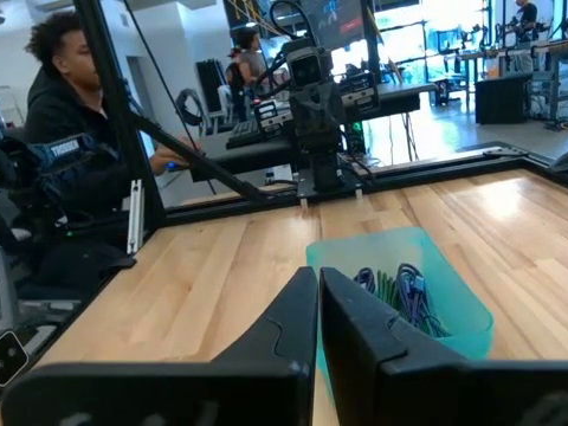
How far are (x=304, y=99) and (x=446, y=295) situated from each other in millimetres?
340

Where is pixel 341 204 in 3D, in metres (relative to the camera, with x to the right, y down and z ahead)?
(0.112, -0.017, 0.745)

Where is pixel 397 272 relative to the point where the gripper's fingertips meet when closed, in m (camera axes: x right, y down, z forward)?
(0.114, 0.047, 0.314)

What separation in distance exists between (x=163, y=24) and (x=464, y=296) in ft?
16.588

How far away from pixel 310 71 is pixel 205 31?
460.1cm

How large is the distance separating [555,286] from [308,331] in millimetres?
428

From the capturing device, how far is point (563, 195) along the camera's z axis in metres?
0.589

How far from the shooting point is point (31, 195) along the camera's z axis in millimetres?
758

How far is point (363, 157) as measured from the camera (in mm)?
878

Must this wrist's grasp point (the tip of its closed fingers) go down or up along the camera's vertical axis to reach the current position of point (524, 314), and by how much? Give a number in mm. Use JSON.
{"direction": "down", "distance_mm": 78}

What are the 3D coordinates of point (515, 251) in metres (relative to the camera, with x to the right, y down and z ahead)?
(0.286, 0.048, 0.468)

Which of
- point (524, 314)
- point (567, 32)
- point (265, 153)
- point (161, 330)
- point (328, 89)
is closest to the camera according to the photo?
point (524, 314)

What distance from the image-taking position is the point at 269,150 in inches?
44.11

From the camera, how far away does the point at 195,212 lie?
2.708ft

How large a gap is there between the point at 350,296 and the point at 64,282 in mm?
758

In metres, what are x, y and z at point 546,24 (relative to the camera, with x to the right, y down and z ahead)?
(2.845, -2.046, 4.112)

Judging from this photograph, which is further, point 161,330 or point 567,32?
point 567,32

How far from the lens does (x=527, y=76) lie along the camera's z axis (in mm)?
4133

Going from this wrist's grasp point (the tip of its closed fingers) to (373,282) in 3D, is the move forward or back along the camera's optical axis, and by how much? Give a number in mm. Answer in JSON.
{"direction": "forward", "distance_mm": 305}

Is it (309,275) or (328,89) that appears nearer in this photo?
(309,275)

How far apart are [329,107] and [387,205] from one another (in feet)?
0.756

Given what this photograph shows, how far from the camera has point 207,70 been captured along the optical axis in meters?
4.409

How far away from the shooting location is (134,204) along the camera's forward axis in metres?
0.751

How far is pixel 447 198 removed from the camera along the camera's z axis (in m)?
0.668

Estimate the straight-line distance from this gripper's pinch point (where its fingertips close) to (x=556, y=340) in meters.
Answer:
0.325

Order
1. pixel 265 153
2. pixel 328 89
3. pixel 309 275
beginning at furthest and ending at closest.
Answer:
pixel 265 153 > pixel 328 89 > pixel 309 275

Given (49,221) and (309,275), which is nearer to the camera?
(309,275)
